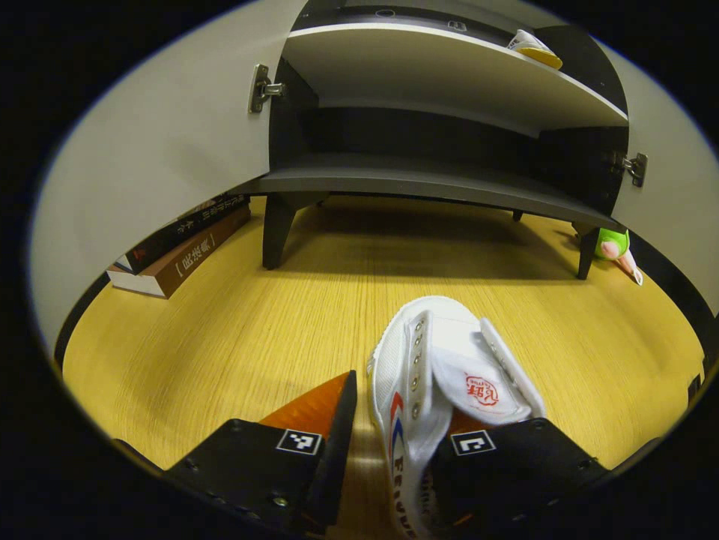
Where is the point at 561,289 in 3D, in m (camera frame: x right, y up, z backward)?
(0.272, -0.030, -0.240)

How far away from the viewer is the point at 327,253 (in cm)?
31.8

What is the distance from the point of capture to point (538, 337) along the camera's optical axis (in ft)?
0.591

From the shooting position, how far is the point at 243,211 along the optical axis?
1.295ft

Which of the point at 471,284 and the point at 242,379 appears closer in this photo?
the point at 242,379

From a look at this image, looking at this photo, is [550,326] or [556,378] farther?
[550,326]

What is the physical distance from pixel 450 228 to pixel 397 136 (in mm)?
225

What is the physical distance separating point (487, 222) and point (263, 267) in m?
0.415

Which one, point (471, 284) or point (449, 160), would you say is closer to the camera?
point (471, 284)

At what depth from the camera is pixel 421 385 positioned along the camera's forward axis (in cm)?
10.6

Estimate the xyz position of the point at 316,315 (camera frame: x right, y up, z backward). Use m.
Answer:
(-0.042, -0.049, -0.225)

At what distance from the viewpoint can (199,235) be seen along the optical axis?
0.279 metres

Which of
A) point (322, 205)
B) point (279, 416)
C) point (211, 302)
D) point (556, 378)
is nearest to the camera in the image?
point (279, 416)

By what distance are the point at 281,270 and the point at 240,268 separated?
0.198ft

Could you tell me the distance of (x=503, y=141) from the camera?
357 mm

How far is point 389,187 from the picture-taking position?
7.96 inches

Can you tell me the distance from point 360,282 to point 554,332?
8.90 inches

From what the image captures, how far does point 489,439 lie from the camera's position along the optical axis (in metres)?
0.054

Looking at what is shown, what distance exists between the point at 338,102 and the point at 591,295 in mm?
565

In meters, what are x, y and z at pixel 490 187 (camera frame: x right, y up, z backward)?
(0.134, 0.100, -0.209)

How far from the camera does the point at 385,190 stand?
203mm

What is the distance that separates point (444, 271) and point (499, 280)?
7.2cm

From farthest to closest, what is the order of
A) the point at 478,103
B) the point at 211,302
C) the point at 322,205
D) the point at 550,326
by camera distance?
1. the point at 322,205
2. the point at 478,103
3. the point at 211,302
4. the point at 550,326
